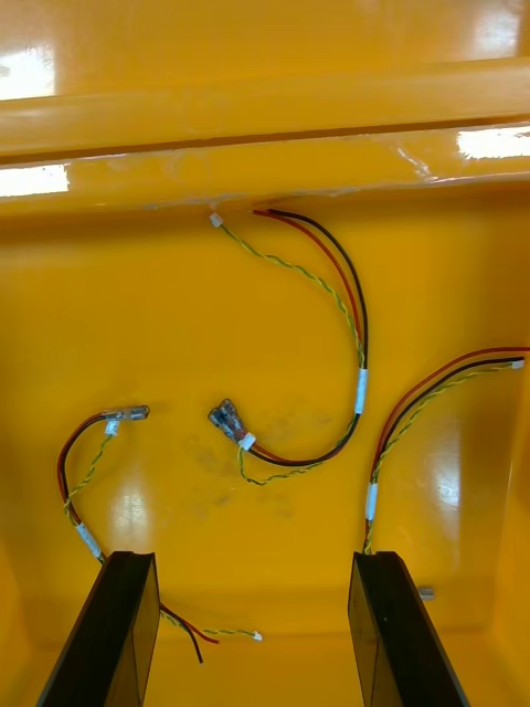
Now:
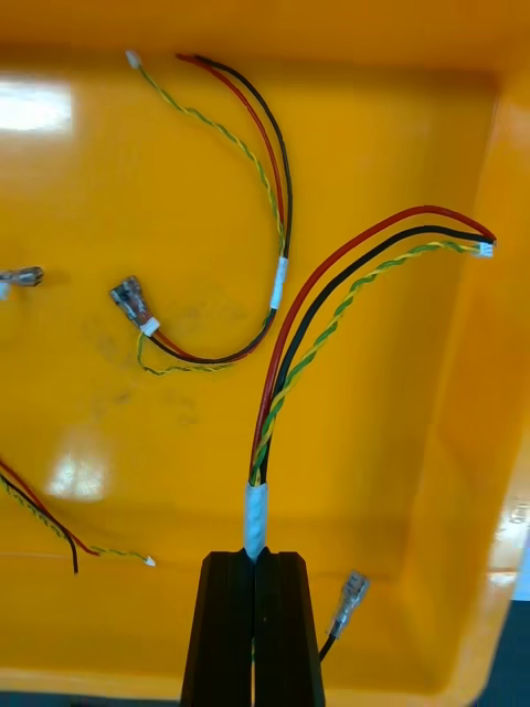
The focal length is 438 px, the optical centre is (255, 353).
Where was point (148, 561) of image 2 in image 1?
[255, 636]
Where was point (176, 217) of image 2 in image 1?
[262, 345]
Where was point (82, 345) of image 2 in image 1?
[184, 461]
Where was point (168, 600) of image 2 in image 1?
[280, 672]
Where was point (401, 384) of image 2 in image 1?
[477, 461]
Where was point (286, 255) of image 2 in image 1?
[366, 366]
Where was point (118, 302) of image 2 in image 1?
[217, 424]
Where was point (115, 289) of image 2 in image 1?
[213, 414]
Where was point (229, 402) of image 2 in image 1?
[320, 494]
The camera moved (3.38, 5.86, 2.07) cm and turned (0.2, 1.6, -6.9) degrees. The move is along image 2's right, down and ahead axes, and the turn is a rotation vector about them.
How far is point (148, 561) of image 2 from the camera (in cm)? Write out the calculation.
Same point in image 1: (255, 636)
Lens distortion: small
With the camera's turn undone = (255, 636) rotated by (-0.2, -1.6, 6.9) degrees = (209, 636)
Parallax in y = 636 - 561 = 75 px
Pixels from centre = 636 - 353 = 283 px
Depth = (focal length · move down - pixels from centre · move ahead) / parallax = (438 · 5.86 - 283 · 2.07) / 75 = (2566.68 - 585.81) / 75 = 1980.87 / 75 = 26.4 cm
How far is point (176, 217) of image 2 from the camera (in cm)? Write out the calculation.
Same point in image 1: (262, 345)
Lens distortion: small
With the camera's turn undone = (262, 345) rotated by (-0.2, -1.6, 6.9) degrees = (251, 347)
Parallax in y = 347 - 217 = 130 px
Pixels from centre = 347 - 353 = -6 px
Depth = (focal length · move down - pixels from centre · move ahead) / parallax = (438 · 5.86 - (-6) · 2.07) / 130 = (2566.68 - (-12.42)) / 130 = 2579.1 / 130 = 19.8 cm
